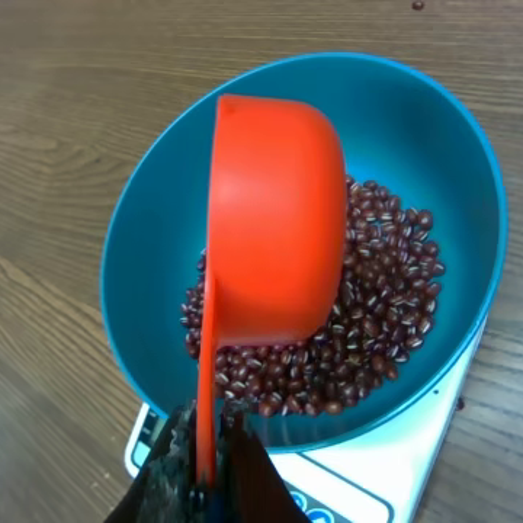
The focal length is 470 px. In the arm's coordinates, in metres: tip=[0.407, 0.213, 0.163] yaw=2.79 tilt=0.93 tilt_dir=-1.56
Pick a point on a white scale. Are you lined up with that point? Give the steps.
White scale: pixel (358, 480)
Spot straight below the gripper: (315, 446)
Error right in the picture ≈ -0.002 m
Error up in the picture ≈ -0.011 m
Picture right, in the arm's axes = (cos(yaw), sin(yaw)) = (cos(2.79), sin(2.79)) = (-0.939, 0.344)
Picture up, in the arm's axes = (-sin(yaw), cos(yaw)) = (-0.344, -0.939)
Move = error right × picture right + error up × picture up = -0.002 × (-0.939, 0.344) + (-0.011) × (-0.344, -0.939) = (0.006, 0.010) m
Target = tip + move = (0.407, 0.213) + (0.006, 0.010) = (0.413, 0.223) m
Length of the move = √(0.006² + 0.010²) = 0.012 m
Lined up (within 0.02 m)? 0.012 < 0.02, so yes
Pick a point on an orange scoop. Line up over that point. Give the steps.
Orange scoop: pixel (276, 205)
Spot straight below the gripper: (315, 446)
Error right in the picture ≈ 0.019 m (measured parallel to the ground, though from here the point appears left of the landing spot)
Error up in the picture ≈ 0.041 m
Picture right, in the arm's axes = (cos(yaw), sin(yaw)) = (cos(2.79), sin(2.79)) = (-0.939, 0.344)
Picture up, in the arm's axes = (-sin(yaw), cos(yaw)) = (-0.344, -0.939)
Move = error right × picture right + error up × picture up = 0.019 × (-0.939, 0.344) + 0.041 × (-0.344, -0.939) = (-0.032, -0.032) m
Target = tip + move = (0.407, 0.213) + (-0.032, -0.032) = (0.375, 0.181) m
Length of the move = √((-0.032)² + (-0.032)²) = 0.045 m
Lined up before the move (within 0.02 m)? 0.045 ≥ 0.02, so no
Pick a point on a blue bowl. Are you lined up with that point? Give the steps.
Blue bowl: pixel (413, 137)
Spot straight below the gripper: (315, 446)
Error right in the picture ≈ 0.047 m
Error up in the picture ≈ 0.126 m
Picture right, in the arm's axes = (cos(yaw), sin(yaw)) = (cos(2.79), sin(2.79)) = (-0.939, 0.344)
Picture up, in the arm's axes = (-sin(yaw), cos(yaw)) = (-0.344, -0.939)
Move = error right × picture right + error up × picture up = 0.047 × (-0.939, 0.344) + 0.126 × (-0.344, -0.939) = (-0.087, -0.102) m
Target = tip + move = (0.407, 0.213) + (-0.087, -0.102) = (0.320, 0.111) m
Length of the move = √((-0.087)² + (-0.102)²) = 0.134 m
Lined up (within 0.02 m)? 0.134 ≥ 0.02, so no
